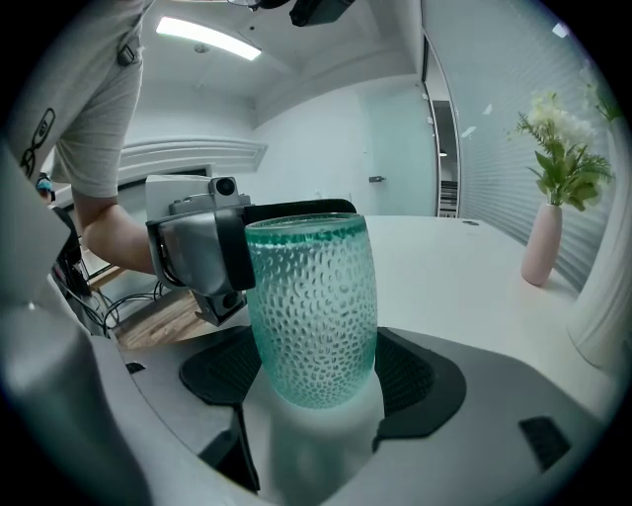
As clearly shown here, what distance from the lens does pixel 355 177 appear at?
1928 millimetres

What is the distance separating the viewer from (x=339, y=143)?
1.816m

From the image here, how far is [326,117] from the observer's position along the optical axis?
1.712m

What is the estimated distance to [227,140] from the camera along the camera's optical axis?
1789 millimetres

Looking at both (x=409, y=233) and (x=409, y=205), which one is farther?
(x=409, y=205)

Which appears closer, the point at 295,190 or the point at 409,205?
the point at 409,205

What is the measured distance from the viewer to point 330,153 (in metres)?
1.941

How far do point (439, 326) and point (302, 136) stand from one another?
274.4 cm

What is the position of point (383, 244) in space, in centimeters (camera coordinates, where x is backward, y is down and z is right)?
(-33.2, -2.2, 16.0)

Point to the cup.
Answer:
(313, 306)

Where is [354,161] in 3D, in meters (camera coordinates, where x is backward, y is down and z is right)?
(-1.833, -1.281, 0.530)

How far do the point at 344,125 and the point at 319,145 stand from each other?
1.562ft

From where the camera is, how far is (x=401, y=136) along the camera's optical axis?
4.577 feet

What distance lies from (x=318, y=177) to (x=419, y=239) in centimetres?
221.2

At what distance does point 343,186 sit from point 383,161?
663 millimetres

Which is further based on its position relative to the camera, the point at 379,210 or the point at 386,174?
the point at 379,210

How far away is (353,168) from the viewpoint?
74.17 inches

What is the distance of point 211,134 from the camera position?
1.805m
